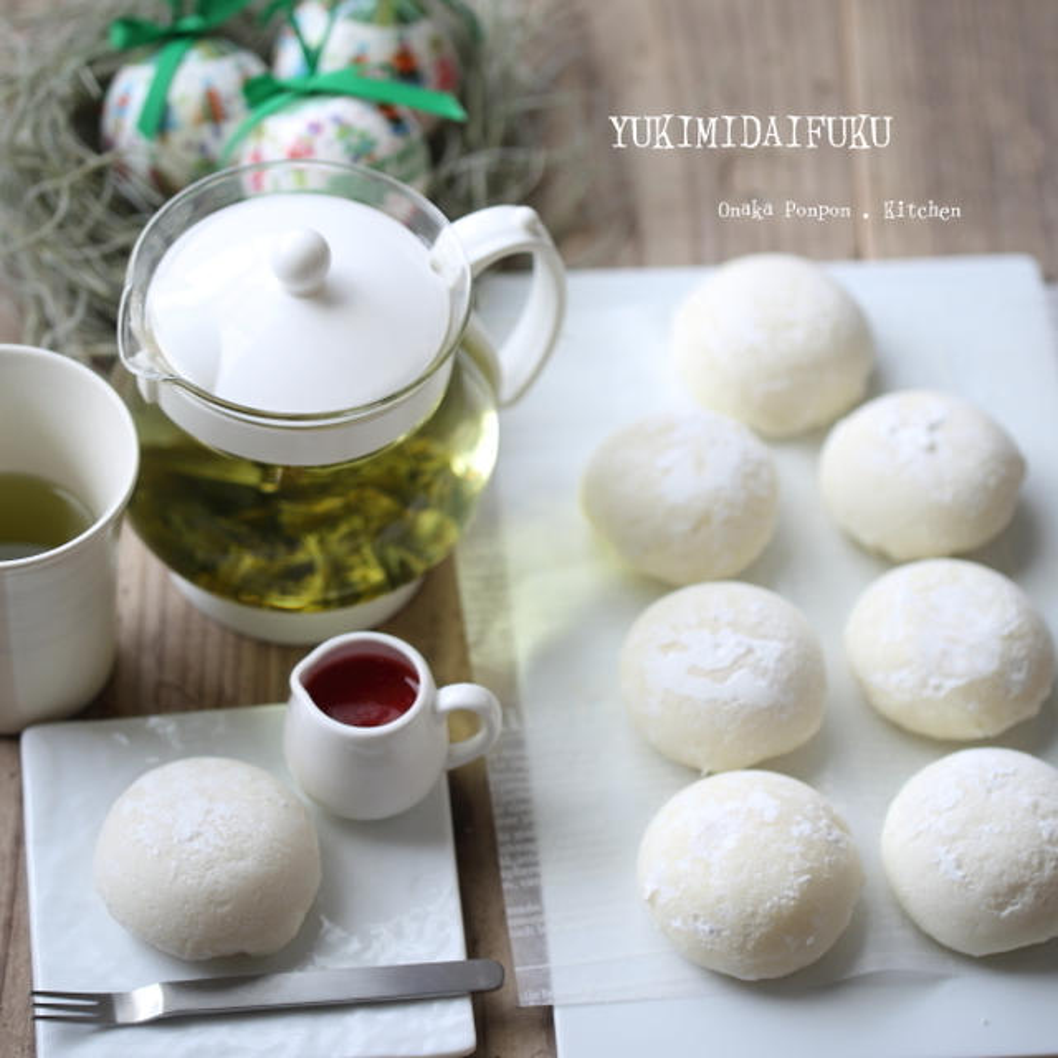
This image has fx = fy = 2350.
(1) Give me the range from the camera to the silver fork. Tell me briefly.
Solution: That's 66.1 cm.
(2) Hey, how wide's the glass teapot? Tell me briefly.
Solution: Approximately 13.7 cm.
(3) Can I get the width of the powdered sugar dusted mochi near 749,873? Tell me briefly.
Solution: It's about 5.8 cm across.
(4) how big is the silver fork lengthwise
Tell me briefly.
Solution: It's 13.2 cm long.
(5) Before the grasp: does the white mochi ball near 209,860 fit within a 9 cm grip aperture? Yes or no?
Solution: Yes.
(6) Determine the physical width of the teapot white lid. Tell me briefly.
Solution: About 8.4 cm, judging by the image.
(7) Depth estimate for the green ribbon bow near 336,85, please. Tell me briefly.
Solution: Around 78.5 cm.
